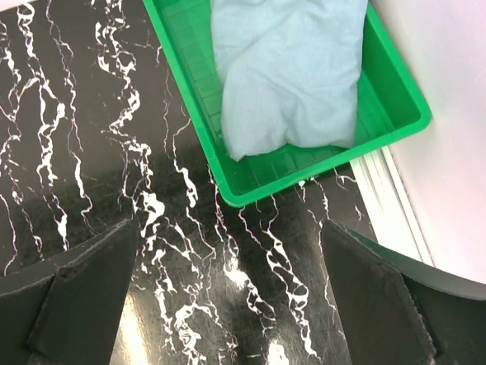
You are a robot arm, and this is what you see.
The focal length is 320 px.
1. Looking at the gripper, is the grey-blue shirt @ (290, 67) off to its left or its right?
right
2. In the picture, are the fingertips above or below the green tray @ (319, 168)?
below
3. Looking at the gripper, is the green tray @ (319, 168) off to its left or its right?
right
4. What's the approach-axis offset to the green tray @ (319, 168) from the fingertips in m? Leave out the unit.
0.161
